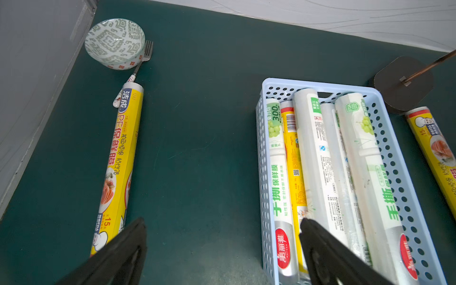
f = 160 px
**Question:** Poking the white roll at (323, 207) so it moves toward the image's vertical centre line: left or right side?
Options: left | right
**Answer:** right

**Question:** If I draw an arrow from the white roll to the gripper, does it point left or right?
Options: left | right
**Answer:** left

